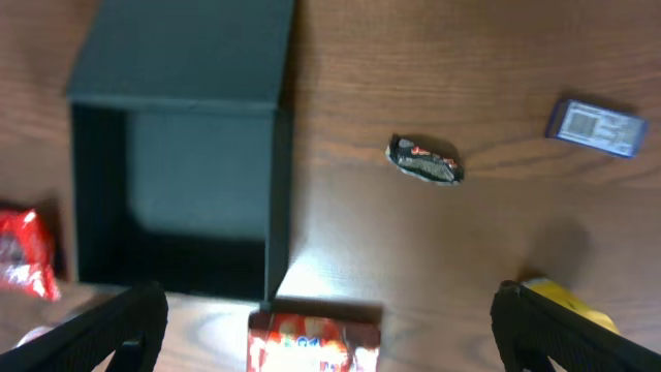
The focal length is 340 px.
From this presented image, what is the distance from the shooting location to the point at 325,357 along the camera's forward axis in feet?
1.15

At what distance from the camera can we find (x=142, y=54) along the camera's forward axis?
12.62 inches

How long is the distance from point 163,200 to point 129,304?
34.5 centimetres

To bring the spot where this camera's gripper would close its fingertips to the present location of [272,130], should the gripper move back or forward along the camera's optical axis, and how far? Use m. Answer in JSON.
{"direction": "forward", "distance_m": 0.194}

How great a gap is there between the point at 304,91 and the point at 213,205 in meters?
0.17

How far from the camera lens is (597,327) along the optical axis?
67 mm

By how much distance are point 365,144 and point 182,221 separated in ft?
0.75

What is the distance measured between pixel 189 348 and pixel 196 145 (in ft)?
0.83

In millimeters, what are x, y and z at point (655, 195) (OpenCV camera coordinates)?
(337, 12, 342)

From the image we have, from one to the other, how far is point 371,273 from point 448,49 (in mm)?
255

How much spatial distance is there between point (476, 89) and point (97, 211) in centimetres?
41.1

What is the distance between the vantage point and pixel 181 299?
408mm

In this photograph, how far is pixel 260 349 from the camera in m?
0.36

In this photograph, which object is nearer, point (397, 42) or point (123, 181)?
point (397, 42)

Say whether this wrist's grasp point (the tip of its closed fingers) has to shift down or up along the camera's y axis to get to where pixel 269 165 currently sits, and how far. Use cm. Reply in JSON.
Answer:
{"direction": "up", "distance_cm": 5.1}

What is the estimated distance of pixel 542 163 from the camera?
0.35m

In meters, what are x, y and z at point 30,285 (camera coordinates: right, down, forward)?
(-0.351, 0.120, 0.393)

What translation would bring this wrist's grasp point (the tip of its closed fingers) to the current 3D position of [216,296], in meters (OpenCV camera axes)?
(-0.106, 0.072, 0.226)

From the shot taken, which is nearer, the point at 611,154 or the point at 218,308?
the point at 611,154

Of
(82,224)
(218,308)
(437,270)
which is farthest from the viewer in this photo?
(218,308)

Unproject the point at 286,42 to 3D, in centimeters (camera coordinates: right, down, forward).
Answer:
(-3.8, -13.1, 30.9)

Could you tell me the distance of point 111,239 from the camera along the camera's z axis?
0.37 meters

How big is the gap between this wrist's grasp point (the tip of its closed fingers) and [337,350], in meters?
0.29

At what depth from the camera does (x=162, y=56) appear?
0.32 meters

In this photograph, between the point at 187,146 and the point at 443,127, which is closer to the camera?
the point at 443,127

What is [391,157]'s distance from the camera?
1.132ft

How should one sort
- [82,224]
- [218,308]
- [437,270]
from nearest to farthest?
[82,224] < [437,270] < [218,308]
